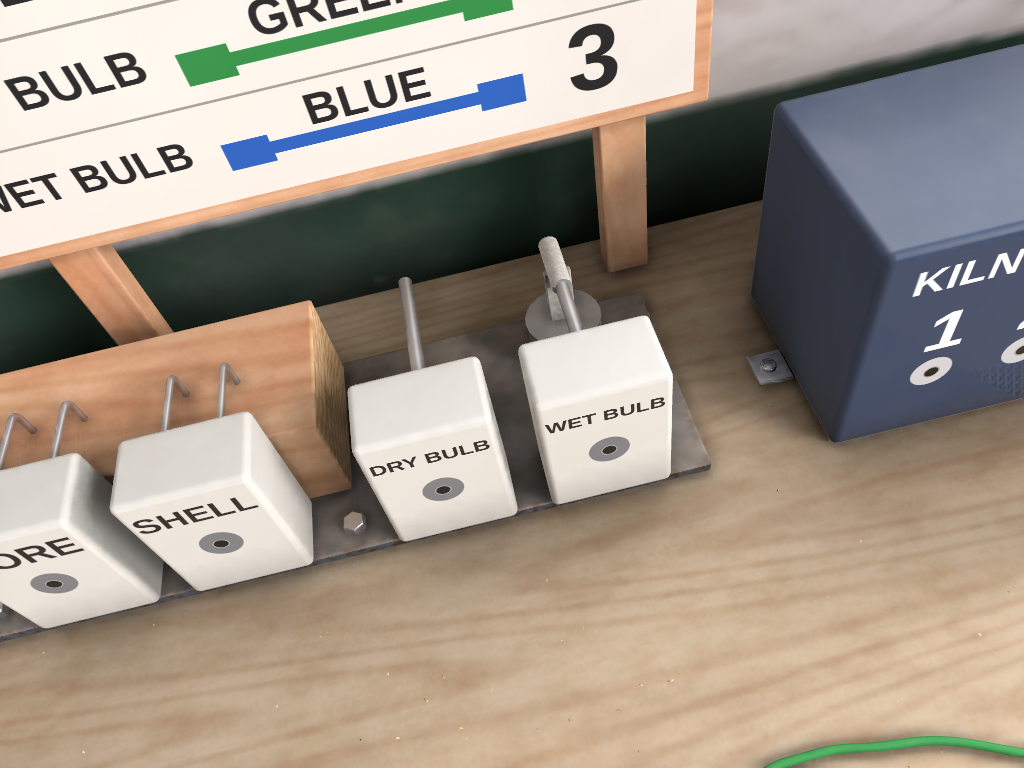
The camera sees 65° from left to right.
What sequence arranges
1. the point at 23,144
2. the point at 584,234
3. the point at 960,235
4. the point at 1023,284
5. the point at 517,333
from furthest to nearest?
the point at 584,234, the point at 517,333, the point at 23,144, the point at 1023,284, the point at 960,235

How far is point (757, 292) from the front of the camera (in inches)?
20.77

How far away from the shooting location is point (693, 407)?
1.632ft

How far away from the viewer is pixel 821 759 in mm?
369

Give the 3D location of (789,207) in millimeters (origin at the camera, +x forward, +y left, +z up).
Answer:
(442, -153, 97)

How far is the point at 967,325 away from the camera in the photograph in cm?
39.8

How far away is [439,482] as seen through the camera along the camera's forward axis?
417 mm

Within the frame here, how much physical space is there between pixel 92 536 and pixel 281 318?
16.1cm

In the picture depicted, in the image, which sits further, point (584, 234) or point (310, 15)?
point (584, 234)

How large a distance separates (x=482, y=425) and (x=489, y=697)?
14.1cm

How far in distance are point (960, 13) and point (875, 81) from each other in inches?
6.96

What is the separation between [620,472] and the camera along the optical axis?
1.453 ft

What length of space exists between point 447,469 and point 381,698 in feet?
0.407

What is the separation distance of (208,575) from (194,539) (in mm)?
40

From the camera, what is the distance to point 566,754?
386mm

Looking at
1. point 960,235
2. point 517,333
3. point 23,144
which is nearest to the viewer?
point 960,235

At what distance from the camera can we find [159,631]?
1.497 ft

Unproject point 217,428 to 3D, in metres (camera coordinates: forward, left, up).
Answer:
(0.404, 0.149, -0.022)

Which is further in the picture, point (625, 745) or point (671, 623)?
point (671, 623)

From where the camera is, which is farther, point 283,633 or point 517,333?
point 517,333

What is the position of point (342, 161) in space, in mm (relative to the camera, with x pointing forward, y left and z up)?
(455, 96, 126)

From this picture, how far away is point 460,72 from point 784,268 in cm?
21.6

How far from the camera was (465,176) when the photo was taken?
0.563 meters
